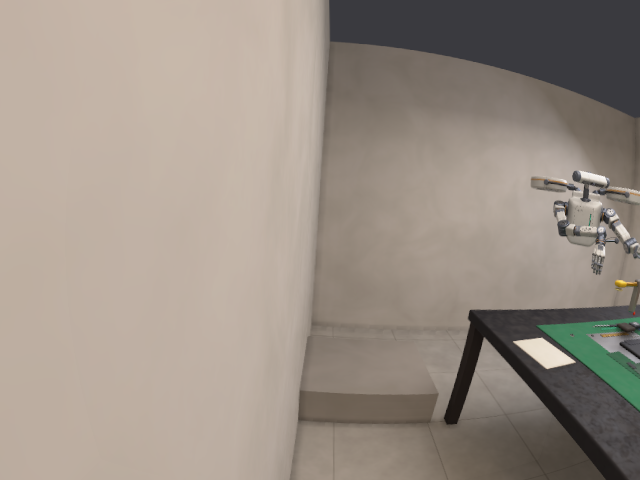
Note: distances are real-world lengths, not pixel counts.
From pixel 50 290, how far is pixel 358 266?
2.760 m

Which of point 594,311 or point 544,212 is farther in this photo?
point 544,212

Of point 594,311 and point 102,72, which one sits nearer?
point 102,72

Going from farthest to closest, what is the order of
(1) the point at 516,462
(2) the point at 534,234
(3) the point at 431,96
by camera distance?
(2) the point at 534,234, (3) the point at 431,96, (1) the point at 516,462

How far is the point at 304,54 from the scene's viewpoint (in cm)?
72.9

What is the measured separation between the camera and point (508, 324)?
133.1 centimetres

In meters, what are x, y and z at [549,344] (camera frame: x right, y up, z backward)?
(0.979, -0.446, -1.093)

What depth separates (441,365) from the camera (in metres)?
2.258

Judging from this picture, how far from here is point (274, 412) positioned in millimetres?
643

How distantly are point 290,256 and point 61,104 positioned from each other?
0.734 meters

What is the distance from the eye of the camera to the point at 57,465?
0.219 feet

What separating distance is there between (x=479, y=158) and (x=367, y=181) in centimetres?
105.2

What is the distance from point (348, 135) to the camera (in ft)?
8.535

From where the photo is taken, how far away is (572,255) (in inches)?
106.53

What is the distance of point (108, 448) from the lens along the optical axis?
9.9 cm

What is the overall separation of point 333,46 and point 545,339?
8.659 ft

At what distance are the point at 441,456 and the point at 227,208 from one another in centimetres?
171.5

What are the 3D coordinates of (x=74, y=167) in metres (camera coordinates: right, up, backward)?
(-0.084, 0.025, -0.087)

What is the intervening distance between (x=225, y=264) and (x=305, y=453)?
1.514m

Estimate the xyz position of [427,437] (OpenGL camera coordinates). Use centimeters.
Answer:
(59.2, -108.7, -149.0)

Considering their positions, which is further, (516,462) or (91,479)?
(516,462)

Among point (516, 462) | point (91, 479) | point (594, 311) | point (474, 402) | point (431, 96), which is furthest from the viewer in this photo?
point (431, 96)

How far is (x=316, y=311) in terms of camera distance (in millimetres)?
2885
